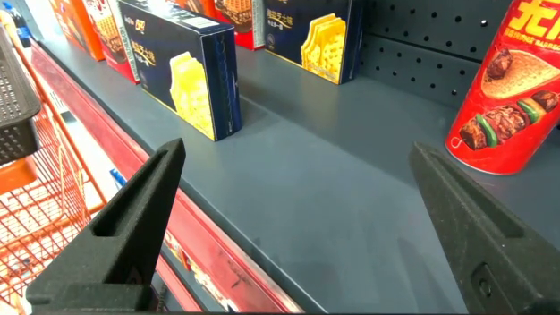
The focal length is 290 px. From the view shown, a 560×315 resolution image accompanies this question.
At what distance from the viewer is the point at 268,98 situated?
35.2cm

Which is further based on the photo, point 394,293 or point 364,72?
point 364,72

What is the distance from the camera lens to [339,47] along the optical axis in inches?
15.06

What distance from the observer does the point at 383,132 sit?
29.2 cm

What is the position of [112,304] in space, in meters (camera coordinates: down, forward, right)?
(0.030, 0.059, -0.034)

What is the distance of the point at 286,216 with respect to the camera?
217mm

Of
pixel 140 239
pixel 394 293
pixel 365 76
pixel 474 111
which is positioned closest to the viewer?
pixel 140 239

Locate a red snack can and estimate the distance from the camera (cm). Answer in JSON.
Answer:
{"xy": [507, 96], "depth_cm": 21.6}

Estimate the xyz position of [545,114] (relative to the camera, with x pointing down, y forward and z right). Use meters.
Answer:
(-0.031, 0.210, 0.191)

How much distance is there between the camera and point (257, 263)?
0.199 meters

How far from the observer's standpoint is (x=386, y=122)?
0.311 meters

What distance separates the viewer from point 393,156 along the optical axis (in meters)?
0.262

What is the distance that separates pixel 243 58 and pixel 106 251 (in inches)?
16.98

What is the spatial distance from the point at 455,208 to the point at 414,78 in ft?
1.115

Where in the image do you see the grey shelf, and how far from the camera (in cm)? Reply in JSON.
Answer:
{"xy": [332, 176], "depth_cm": 24.3}

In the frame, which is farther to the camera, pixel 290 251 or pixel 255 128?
pixel 255 128

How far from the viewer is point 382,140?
281 millimetres

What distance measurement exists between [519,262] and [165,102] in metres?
0.336

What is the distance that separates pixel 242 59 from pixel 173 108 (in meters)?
0.178
